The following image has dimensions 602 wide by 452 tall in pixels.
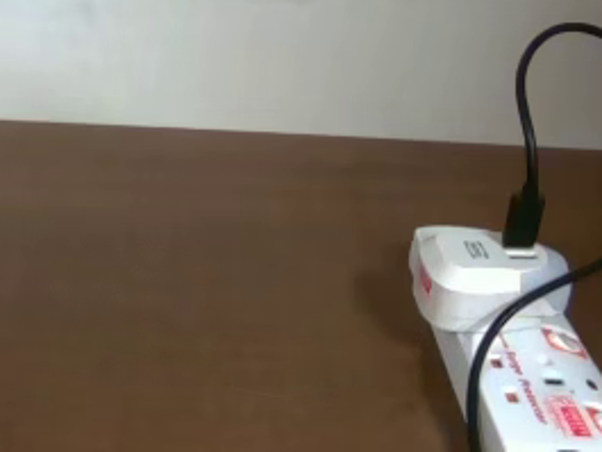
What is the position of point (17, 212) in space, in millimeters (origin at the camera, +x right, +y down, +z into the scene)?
(-189, -9, 469)

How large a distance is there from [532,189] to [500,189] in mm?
217

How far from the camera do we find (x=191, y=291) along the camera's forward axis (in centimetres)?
41.7

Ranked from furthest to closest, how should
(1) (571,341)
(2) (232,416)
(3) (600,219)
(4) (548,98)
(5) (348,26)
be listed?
1. (4) (548,98)
2. (5) (348,26)
3. (3) (600,219)
4. (1) (571,341)
5. (2) (232,416)

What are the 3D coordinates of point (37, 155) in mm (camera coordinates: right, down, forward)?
(-204, -54, 548)

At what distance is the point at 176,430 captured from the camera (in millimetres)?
324

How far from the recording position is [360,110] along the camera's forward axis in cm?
62.8

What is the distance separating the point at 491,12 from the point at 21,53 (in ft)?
1.23

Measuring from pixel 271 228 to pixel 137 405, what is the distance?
0.603ft

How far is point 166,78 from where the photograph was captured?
1.956 feet

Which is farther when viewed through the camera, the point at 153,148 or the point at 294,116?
the point at 294,116

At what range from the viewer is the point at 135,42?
578mm

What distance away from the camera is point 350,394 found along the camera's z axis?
361mm

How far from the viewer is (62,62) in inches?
22.81

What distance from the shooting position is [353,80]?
0.61m

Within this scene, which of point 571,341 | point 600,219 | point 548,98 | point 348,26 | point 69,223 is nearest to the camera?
point 571,341

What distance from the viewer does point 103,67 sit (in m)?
0.59

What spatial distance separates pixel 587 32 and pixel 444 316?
315 mm

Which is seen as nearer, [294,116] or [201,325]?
[201,325]

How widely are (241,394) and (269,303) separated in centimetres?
7.7

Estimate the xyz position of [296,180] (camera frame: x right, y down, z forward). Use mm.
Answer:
(-5, -34, 555)

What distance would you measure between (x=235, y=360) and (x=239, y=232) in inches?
4.93

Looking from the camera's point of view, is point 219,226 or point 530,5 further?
point 530,5
